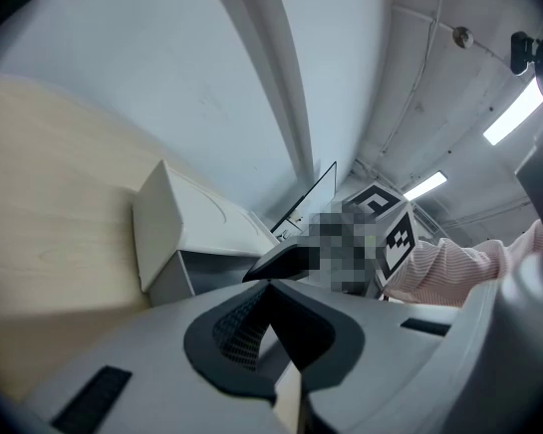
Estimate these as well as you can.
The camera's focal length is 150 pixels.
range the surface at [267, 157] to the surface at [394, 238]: 121.5 cm
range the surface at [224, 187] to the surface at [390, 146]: 321.6 cm
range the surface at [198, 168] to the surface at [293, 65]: 78.3 cm
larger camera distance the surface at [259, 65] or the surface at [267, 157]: The surface at [267, 157]
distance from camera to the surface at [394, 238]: 11.7 cm
